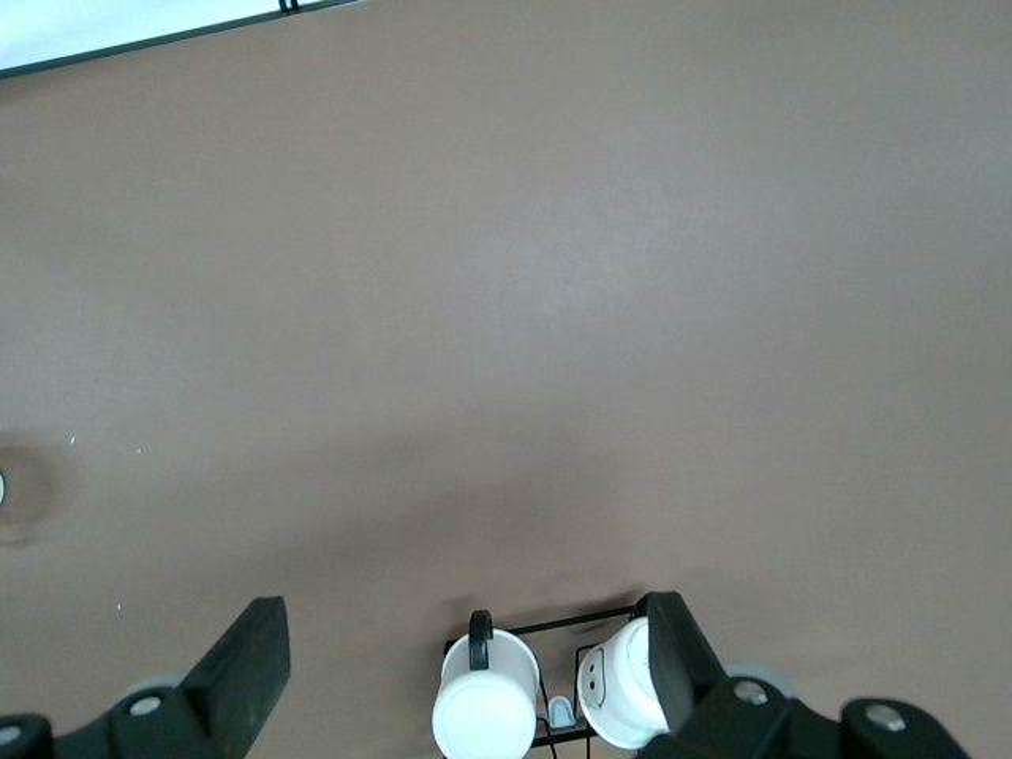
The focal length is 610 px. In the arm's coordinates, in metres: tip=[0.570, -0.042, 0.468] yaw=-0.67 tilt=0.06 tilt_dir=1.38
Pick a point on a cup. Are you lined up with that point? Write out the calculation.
Cup: at (483, 712)
Spot straight below the gripper: (507, 410)
Gap right in the picture ≈ -0.021 m
Gap up in the picture ≈ -0.235 m
Picture right, in the arm's axes = (cos(yaw), sin(yaw)) = (cos(-0.67), sin(-0.67)) = (0.784, -0.621)
Picture up, in the arm's axes = (-sin(yaw), cos(yaw)) = (0.621, 0.784)
Move = gap right * picture right + gap up * picture up = -0.021 * (0.784, -0.621) + (-0.235) * (0.621, 0.784) = (-0.162, -0.171) m
New position = tip + move = (0.570, -0.042) + (-0.162, -0.171) = (0.408, -0.213) m
Length of the move = sqrt((-0.162)^2 + (-0.171)^2) = 0.236 m
Lined up (within 0.02 m)? 0.236 >= 0.02, so no
